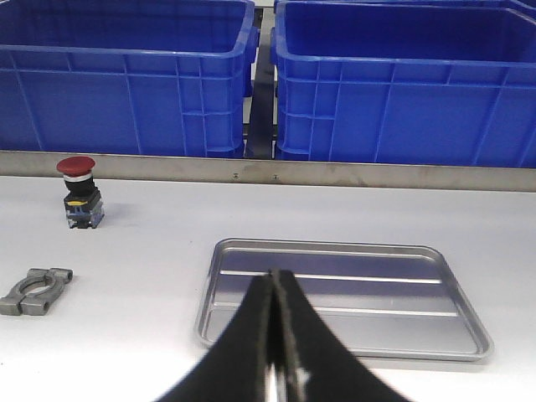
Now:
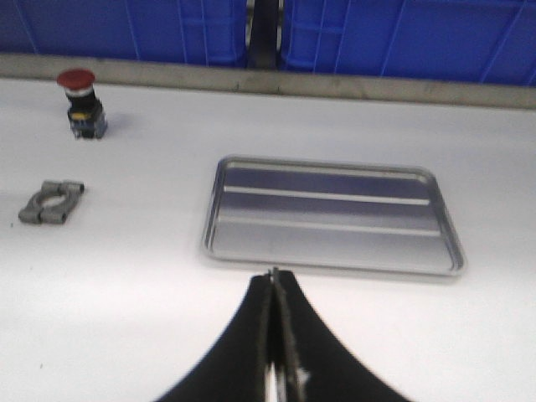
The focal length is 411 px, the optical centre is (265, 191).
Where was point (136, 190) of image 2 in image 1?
[127, 276]
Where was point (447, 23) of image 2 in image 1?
[433, 111]
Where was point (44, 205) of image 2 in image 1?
[27, 294]
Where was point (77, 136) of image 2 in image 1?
[72, 226]
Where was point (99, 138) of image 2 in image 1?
[94, 227]
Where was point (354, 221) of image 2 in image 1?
[362, 303]
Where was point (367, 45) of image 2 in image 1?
[359, 133]
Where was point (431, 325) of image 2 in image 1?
out of view
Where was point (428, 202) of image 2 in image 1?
[439, 281]
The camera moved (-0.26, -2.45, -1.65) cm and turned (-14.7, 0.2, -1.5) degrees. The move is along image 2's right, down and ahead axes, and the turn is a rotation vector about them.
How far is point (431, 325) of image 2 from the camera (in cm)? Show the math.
Same point in image 1: out of view, so can't triangulate
Estimated depth ≈ 33.1 cm
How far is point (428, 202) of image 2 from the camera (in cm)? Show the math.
Same point in image 1: (439, 281)
Lens distortion: small
With the camera's turn undone = (439, 281) rotated by (14.7, -0.2, 1.5) degrees = (432, 178)
Disparity in y = 178 - 202 = -24 px
Pixels from centre = 178 - 191 = -13 px
Depth = (focal length × move down - pixels from centre × move ahead) / disparity = (411 × (-2.45) - (-13) × (-1.65)) / (-24) = (-1006.95 - 21.45) / (-24) = -1028.4 / (-24) = 42.9 cm
